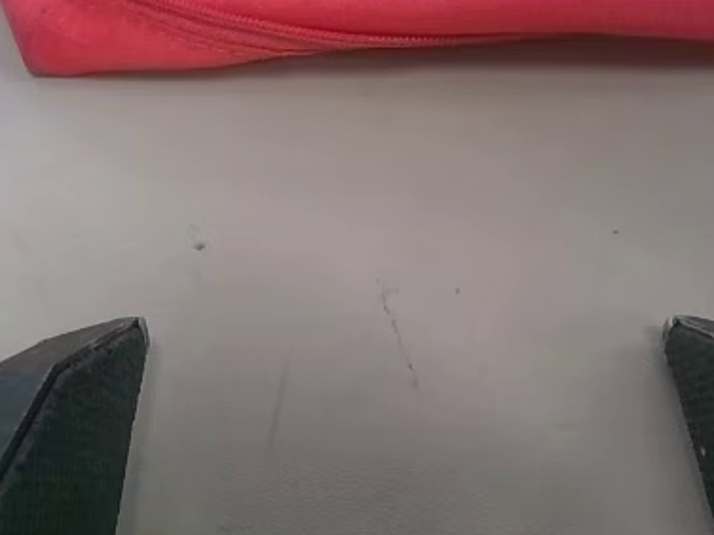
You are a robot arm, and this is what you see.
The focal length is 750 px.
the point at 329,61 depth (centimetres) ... 14.5
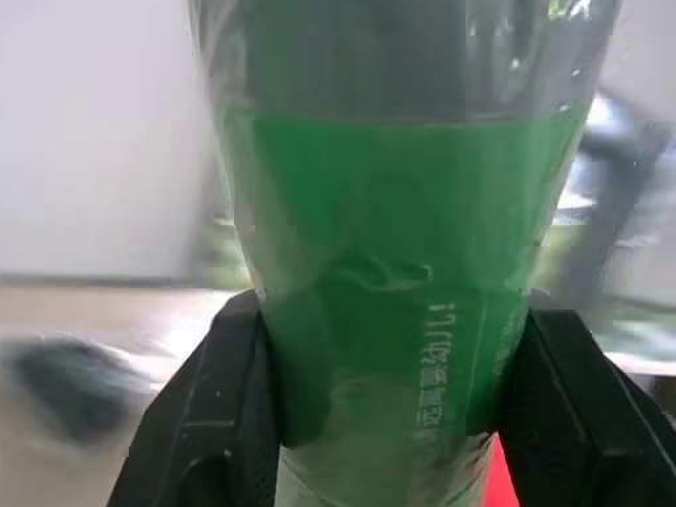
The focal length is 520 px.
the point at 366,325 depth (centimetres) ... 6.2
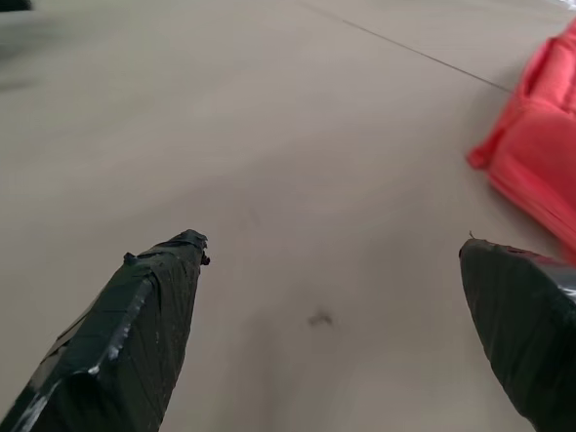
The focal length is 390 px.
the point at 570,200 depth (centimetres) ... 15.5
